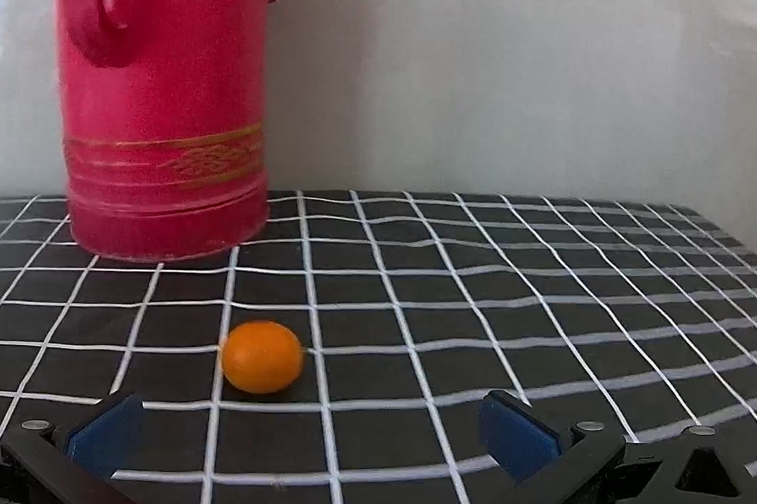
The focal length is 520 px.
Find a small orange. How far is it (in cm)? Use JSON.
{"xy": [262, 356], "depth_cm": 20.0}
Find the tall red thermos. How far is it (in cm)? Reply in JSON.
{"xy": [169, 72], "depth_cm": 26.6}
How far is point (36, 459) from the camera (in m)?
0.073
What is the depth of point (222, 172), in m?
0.311
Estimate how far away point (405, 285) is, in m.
0.299
